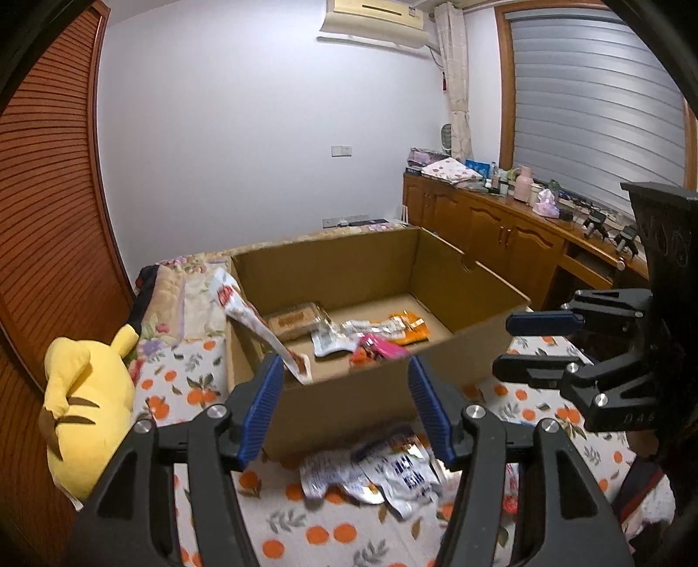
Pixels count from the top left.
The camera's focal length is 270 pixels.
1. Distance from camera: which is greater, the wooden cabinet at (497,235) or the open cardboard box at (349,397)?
the wooden cabinet
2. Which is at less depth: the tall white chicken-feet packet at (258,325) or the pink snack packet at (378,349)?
the tall white chicken-feet packet
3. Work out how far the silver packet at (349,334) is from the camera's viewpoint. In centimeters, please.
36.5 centimeters
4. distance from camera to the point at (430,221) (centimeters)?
203.8 centimeters
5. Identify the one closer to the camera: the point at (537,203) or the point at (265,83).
the point at (537,203)
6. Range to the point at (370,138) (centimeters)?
192.8 centimeters
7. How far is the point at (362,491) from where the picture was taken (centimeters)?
19.1 centimeters
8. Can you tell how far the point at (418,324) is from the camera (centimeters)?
38.3 centimeters
